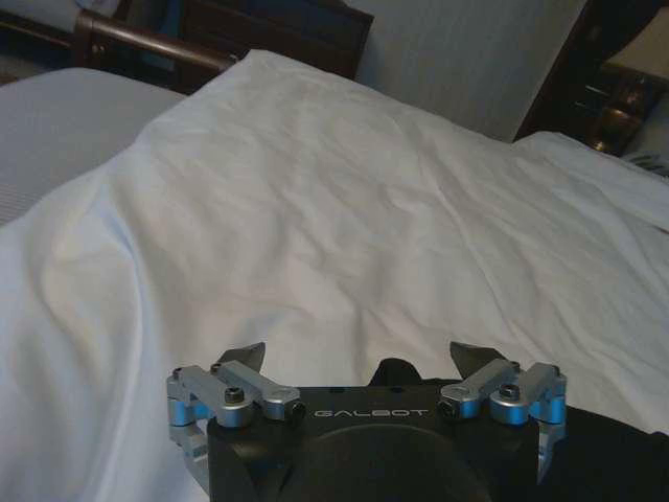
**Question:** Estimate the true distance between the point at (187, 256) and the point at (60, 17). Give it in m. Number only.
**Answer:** 2.738

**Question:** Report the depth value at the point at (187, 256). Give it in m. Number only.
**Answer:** 0.296

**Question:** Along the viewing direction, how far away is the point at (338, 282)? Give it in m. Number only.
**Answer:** 0.330

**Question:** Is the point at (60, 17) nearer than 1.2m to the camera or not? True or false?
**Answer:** false

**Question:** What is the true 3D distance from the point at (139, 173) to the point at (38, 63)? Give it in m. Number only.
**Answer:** 2.904

